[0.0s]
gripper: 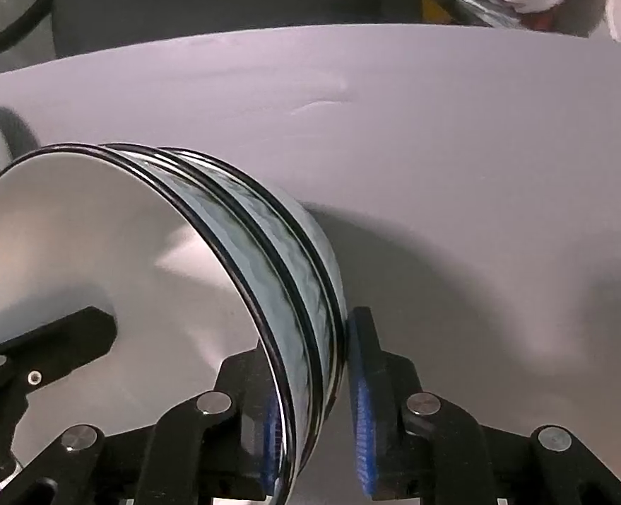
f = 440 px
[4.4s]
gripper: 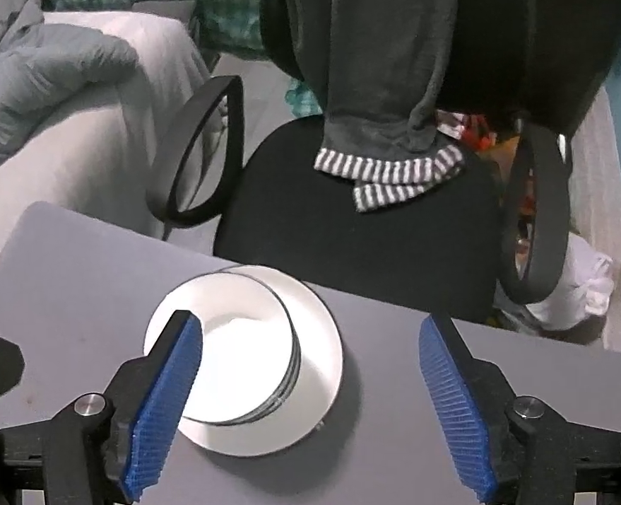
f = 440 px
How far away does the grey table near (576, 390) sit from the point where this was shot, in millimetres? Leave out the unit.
355
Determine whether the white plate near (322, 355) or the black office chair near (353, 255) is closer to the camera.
white plate
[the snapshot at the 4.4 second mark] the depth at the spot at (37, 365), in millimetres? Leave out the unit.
409
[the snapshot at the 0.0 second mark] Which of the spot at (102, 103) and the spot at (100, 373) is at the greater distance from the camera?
spot at (102, 103)
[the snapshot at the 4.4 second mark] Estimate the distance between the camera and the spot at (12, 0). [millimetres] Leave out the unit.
1041
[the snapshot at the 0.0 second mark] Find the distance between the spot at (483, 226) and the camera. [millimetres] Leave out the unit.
174
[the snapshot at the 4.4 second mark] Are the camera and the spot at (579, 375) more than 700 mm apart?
No
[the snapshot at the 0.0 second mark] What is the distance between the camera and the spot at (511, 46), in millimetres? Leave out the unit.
153
